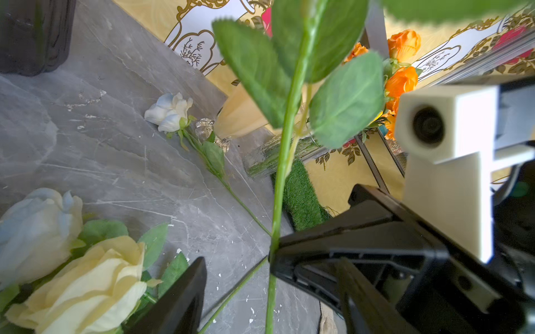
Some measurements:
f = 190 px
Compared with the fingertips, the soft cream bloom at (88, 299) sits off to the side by 12 cm to the left.
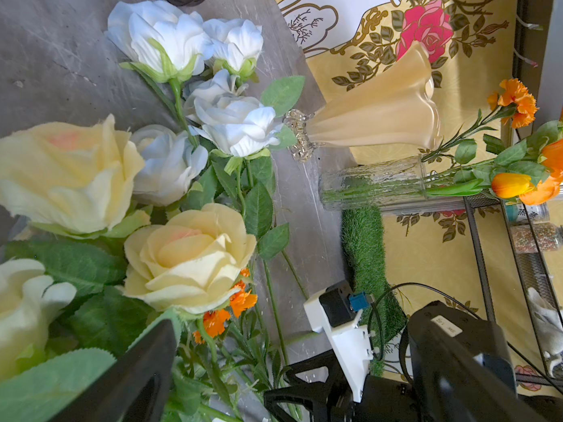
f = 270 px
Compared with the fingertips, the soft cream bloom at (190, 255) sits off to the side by 6 cm to the left.
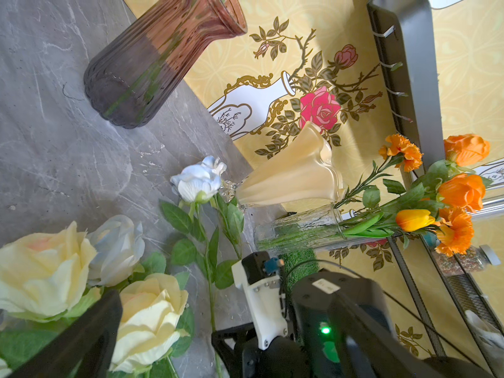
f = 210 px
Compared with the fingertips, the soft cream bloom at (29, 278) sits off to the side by 12 cm to the left.
